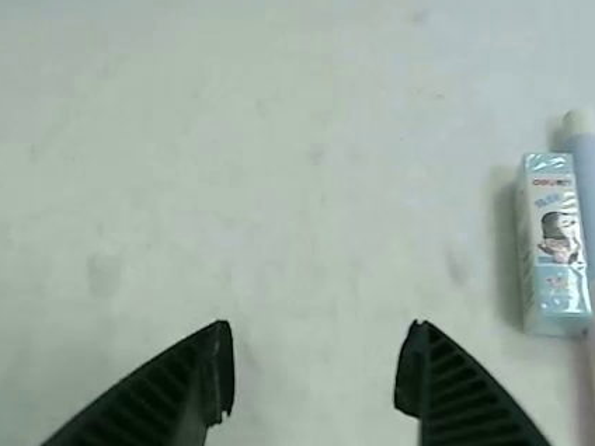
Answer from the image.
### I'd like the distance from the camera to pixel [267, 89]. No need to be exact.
It's 0.27 m away.

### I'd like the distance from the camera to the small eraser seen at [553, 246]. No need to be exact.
It's 0.19 m away.

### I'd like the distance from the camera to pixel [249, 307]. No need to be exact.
It's 0.22 m away.

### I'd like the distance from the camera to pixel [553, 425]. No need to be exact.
It's 0.18 m away.

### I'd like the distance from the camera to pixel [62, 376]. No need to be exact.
It's 0.21 m away.

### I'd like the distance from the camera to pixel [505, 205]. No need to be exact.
It's 0.23 m away.

